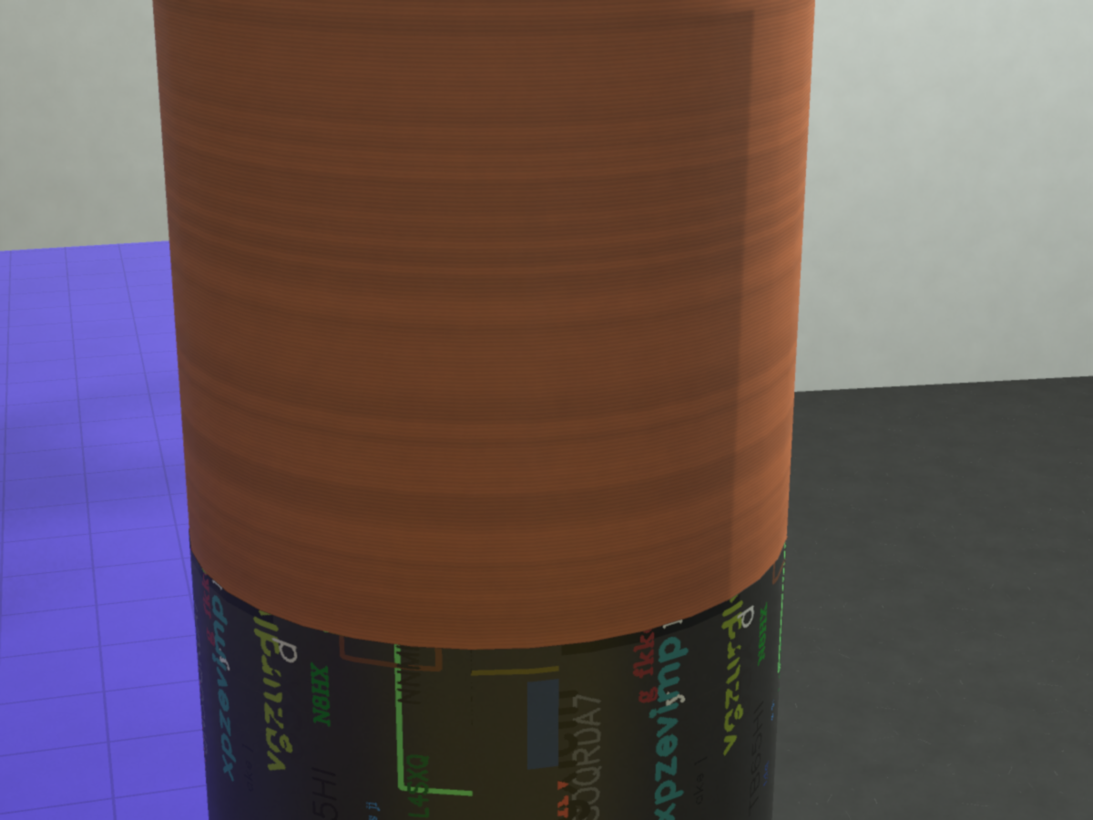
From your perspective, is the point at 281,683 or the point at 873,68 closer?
the point at 281,683

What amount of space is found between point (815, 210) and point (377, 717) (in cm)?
298.9

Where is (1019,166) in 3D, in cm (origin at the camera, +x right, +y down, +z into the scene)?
(85.3, -43.9, 318.5)

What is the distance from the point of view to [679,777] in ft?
0.78

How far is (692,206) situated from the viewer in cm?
21.2

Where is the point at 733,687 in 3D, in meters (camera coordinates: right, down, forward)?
(0.026, 0.038, 0.242)

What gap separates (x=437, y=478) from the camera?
0.21 meters

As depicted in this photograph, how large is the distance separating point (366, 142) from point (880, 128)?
301.4cm

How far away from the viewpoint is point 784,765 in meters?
2.02

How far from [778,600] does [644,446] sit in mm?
46

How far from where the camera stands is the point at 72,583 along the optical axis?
1.974 ft

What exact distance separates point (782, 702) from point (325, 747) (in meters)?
1.98

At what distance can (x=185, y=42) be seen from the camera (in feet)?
0.70

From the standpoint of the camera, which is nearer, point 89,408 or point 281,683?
point 281,683

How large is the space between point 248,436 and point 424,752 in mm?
46

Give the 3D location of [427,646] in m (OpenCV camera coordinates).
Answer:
(-0.015, 0.030, 0.222)

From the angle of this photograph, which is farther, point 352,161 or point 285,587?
point 285,587

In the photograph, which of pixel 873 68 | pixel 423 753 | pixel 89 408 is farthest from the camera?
pixel 873 68

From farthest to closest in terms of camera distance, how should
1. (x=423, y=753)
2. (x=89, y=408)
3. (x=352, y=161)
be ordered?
(x=89, y=408)
(x=423, y=753)
(x=352, y=161)

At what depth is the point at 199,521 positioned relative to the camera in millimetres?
242

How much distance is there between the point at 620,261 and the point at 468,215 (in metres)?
0.02

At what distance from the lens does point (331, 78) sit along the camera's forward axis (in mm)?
201

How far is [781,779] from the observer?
1.99 m
